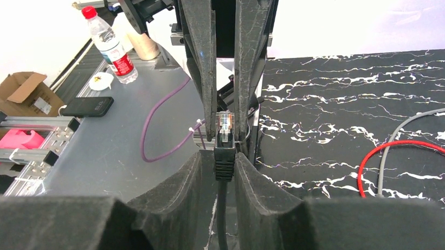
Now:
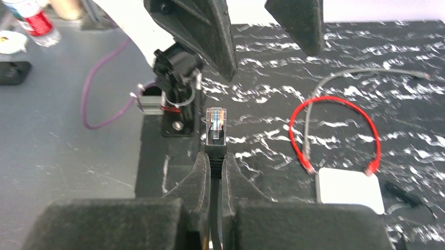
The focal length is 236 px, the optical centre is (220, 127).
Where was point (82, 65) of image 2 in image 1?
[151, 100]
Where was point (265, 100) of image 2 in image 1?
[329, 140]
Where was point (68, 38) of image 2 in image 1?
[143, 76]
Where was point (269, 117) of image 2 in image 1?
[332, 161]
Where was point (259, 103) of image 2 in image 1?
[321, 144]
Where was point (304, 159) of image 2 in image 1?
hidden
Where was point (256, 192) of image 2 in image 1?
on the gripper
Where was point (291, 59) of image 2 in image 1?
[362, 94]
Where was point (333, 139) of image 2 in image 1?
[419, 195]
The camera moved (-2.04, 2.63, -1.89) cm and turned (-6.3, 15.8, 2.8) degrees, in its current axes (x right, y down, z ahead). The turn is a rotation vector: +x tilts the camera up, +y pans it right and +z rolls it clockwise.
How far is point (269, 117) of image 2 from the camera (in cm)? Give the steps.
In image 1: (332, 161)
Lens distortion: small
With the camera's turn undone = (332, 161) rotated by (6.3, -15.8, -2.8) degrees = (260, 129)
Disparity in y = 129 - 117 = 12 px
Pixels from centre = 129 - 127 = 2 px
Depth = (focal length * move down - pixels from centre * move ahead) / disparity = (236 * 2.63 - 2 * (-1.89)) / 12 = (620.68 - (-3.78)) / 12 = 624.46 / 12 = 52.0 cm
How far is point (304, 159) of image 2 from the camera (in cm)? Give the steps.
In image 1: hidden, so can't triangulate
Estimated depth ~ 45.4 cm
